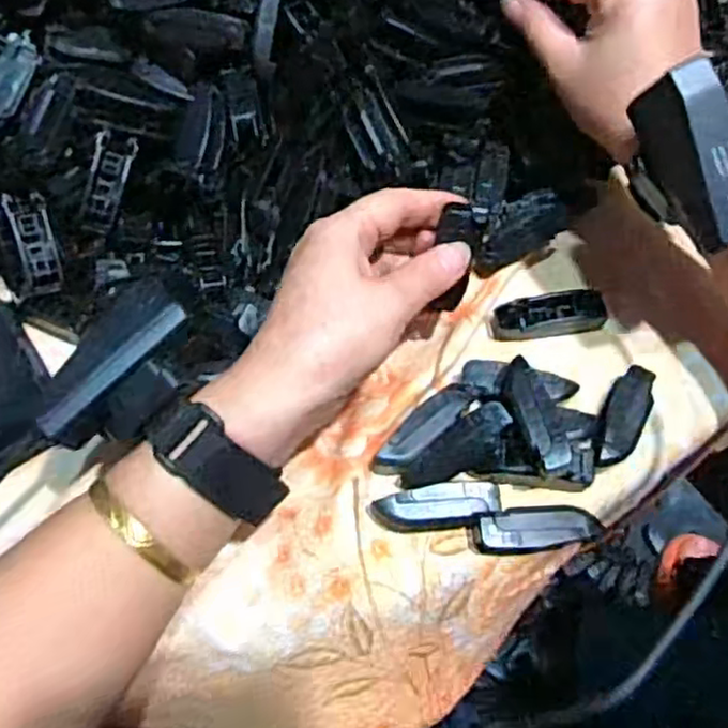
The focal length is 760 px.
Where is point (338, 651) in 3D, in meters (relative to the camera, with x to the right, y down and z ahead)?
(-0.011, 0.126, 0.335)

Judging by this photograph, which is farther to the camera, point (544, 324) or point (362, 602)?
point (544, 324)

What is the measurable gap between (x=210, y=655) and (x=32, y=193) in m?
0.231

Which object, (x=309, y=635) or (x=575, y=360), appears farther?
(x=575, y=360)

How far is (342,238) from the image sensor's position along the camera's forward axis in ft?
1.014

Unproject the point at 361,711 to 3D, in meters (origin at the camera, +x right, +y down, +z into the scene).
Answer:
(-0.001, 0.159, 0.349)

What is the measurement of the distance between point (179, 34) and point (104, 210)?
0.307 feet

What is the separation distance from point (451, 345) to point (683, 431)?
120mm

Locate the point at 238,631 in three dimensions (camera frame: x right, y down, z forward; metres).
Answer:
(-0.053, 0.114, 0.324)

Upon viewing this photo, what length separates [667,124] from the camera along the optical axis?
0.289 metres

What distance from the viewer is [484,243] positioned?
1.275 ft

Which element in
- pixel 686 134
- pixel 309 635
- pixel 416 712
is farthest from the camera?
pixel 416 712

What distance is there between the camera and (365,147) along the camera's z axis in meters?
0.370

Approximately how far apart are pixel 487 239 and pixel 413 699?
0.229 meters

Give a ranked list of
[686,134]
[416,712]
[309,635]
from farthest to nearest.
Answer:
[416,712], [309,635], [686,134]

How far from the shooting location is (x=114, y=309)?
1.181 ft

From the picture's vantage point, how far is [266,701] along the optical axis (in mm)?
336

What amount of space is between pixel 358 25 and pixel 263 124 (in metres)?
0.070

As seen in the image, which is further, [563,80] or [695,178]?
[563,80]

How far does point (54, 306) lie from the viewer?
1.213 ft

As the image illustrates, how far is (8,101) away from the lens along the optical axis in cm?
36.5

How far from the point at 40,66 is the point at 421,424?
10.06 inches

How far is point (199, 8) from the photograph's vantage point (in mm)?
360
